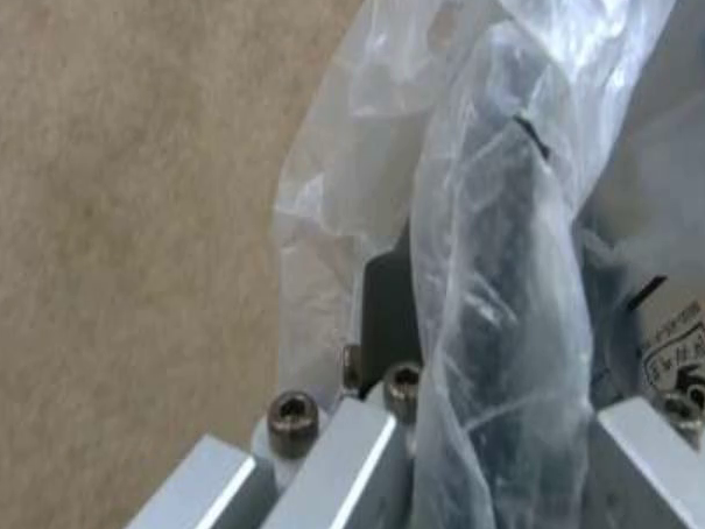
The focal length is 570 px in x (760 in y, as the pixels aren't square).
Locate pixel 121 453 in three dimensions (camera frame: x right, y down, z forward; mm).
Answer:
(-154, 95, 391)

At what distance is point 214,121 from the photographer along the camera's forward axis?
18.89 inches

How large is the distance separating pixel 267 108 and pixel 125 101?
4.46 inches

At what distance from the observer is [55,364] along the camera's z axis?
40.1cm

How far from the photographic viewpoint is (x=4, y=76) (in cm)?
45.4

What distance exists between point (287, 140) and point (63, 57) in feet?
0.60

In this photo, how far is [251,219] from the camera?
46.1 centimetres

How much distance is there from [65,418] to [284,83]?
0.26m

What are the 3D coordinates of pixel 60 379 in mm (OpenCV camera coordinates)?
(-198, 58, 398)

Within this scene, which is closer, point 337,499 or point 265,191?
point 337,499

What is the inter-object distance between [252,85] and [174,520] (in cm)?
44.8

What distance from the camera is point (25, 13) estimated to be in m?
0.47

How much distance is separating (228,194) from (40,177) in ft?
0.45

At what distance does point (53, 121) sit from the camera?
45.2 cm

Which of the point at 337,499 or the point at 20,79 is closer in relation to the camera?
the point at 337,499

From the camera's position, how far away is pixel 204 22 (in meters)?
0.51

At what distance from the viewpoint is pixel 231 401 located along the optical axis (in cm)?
41.5

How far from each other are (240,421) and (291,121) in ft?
0.65

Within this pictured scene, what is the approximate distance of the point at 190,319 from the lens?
427 mm

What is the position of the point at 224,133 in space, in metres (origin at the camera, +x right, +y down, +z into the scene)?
(-0.106, -0.082, 0.479)
